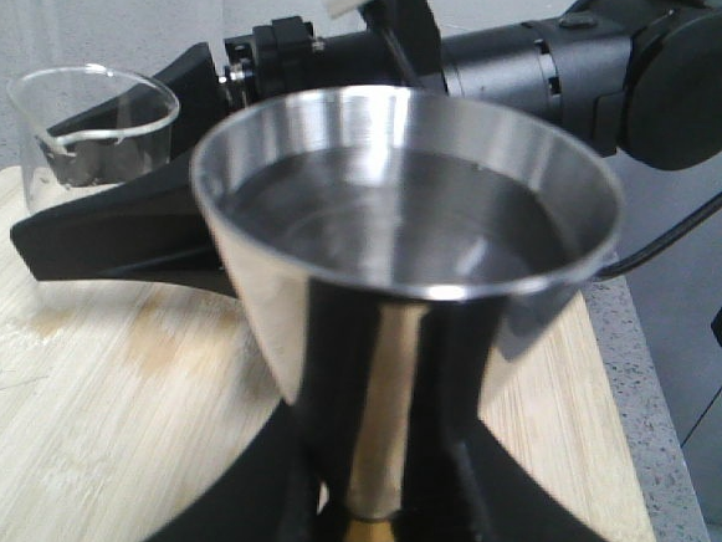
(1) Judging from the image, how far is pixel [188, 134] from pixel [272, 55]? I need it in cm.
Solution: 4.8 centimetres
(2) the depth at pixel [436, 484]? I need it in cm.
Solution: Pixel [436, 484] sits about 7.9 centimetres away.
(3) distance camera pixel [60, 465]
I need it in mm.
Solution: I'd say 181 millimetres.
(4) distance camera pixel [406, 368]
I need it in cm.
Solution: Roughly 6.0 centimetres from the viewpoint.
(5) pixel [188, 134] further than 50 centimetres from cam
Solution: Nope
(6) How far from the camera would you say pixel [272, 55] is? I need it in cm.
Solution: The camera is 20.3 centimetres from pixel [272, 55].
